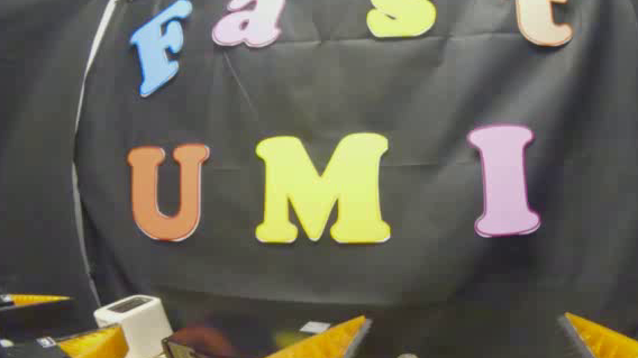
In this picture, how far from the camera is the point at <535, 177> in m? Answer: 0.745 m.
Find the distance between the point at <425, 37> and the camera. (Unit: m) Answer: 0.899 m.
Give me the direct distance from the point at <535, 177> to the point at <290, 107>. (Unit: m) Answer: 0.671 m.
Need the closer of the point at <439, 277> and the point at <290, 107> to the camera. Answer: The point at <439, 277>.
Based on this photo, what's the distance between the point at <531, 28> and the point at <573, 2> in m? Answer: 0.201 m.
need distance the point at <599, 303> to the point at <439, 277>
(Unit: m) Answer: 0.434 m.
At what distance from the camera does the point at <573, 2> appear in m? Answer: 0.750 m.
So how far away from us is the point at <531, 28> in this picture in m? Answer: 0.787 m.
